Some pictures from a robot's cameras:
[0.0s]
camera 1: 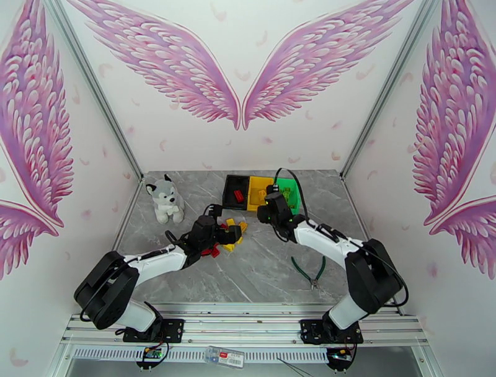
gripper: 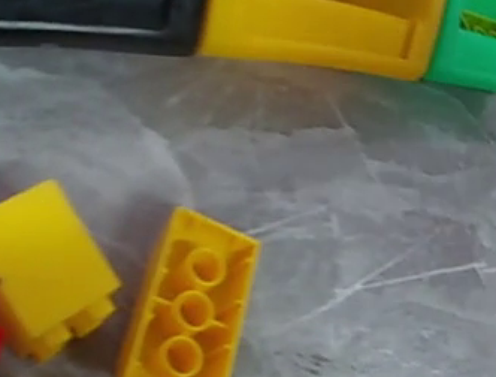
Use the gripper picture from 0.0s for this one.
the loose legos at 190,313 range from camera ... 20.3 cm
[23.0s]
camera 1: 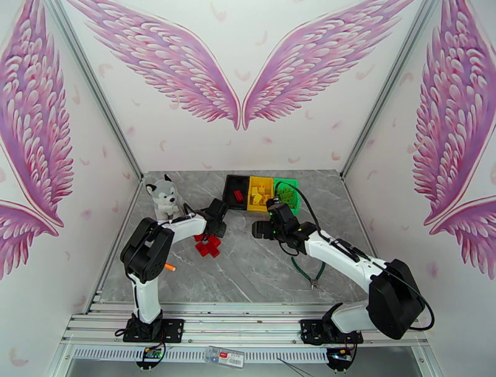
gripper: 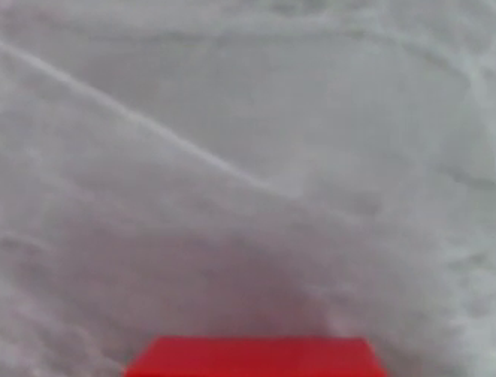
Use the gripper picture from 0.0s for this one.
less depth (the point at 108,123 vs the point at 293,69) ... the point at 108,123
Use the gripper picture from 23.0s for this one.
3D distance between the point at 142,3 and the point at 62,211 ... 3.7 cm
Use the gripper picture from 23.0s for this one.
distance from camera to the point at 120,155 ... 10.1 cm
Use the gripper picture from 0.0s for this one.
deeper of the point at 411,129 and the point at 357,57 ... the point at 411,129
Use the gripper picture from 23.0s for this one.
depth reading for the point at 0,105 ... 10.3 cm
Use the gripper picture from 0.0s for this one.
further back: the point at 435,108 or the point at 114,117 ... the point at 435,108
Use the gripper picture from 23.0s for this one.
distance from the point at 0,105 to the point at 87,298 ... 3.7 cm
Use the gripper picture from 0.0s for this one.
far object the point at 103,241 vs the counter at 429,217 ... the counter at 429,217
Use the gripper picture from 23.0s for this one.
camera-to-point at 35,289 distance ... 10.2 cm
